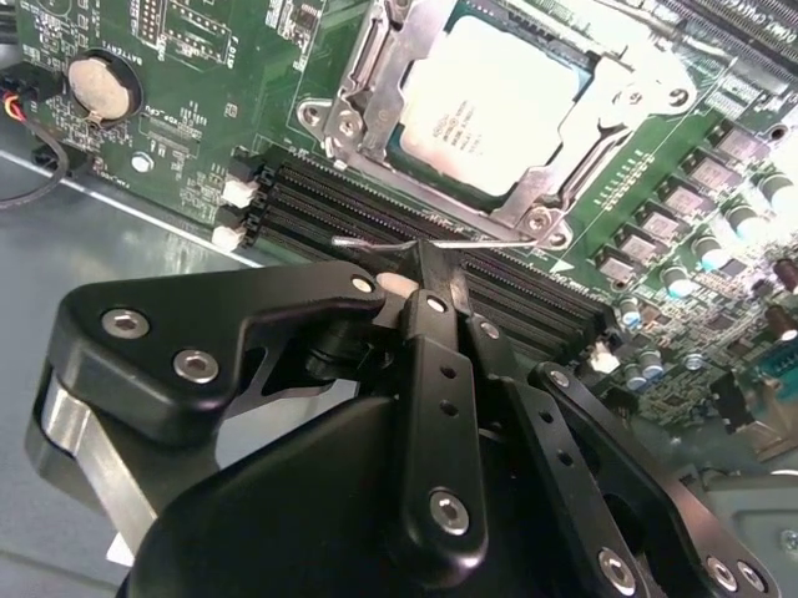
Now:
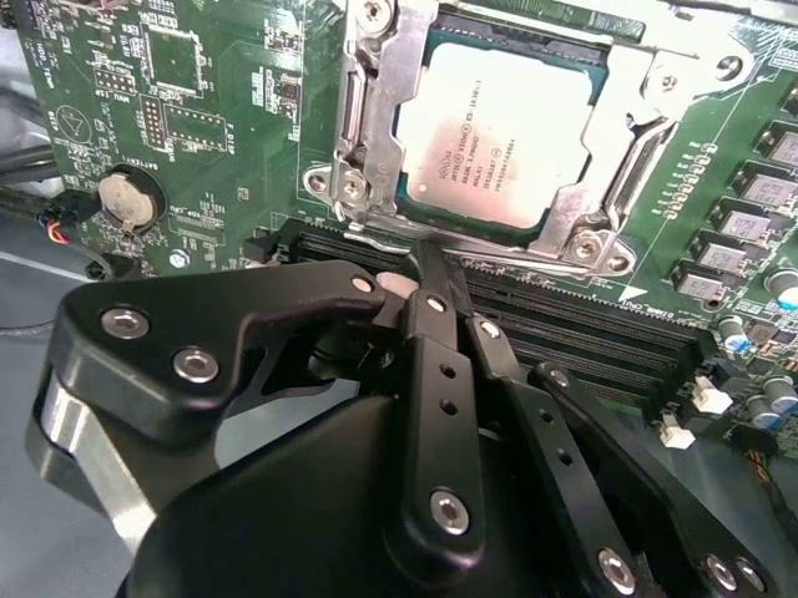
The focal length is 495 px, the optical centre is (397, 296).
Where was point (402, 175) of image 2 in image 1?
[398, 125]
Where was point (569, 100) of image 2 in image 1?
[555, 92]
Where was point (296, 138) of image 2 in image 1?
[300, 68]
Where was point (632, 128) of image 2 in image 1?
[600, 129]
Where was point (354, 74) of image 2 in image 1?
[379, 21]
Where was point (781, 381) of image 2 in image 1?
[652, 354]
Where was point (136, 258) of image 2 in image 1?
[90, 152]
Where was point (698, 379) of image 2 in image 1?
[597, 344]
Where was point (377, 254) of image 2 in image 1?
[354, 194]
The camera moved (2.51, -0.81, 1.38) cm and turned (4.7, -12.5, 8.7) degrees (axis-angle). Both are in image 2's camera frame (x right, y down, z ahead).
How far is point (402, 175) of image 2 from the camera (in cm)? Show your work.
Same point in image 1: (398, 125)
Lens distortion: small
Corrected for the turn = (398, 125) rotated by (-4.7, 12.5, -8.7) degrees = (483, 160)
Shift in x = 483 − 402 = 81 px
Pixels from centre = 483 − 397 = 86 px
Depth = (focal length × move right − pixels from centre × move ahead) ÷ shift = (495 × 2.51 − 86 × 1.38) ÷ 81 = (1242.45 − 118.68) ÷ 81 = 1123.77 ÷ 81 = 13.9 cm
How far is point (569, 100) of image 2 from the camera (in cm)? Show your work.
Same point in image 1: (555, 92)
Lens distortion: small
Corrected for the turn = (555, 92) rotated by (-4.7, 12.5, -8.7) degrees = (644, 91)
Shift in x = 644 − 569 = 75 px
Pixels from centre = 644 − 397 = 247 px
Depth = (focal length × move right − pixels from centre × move ahead) ÷ shift = (495 × 2.51 − 247 × 1.38) ÷ 75 = (1242.45 − 340.86) ÷ 75 = 901.59 ÷ 75 = 12.0 cm
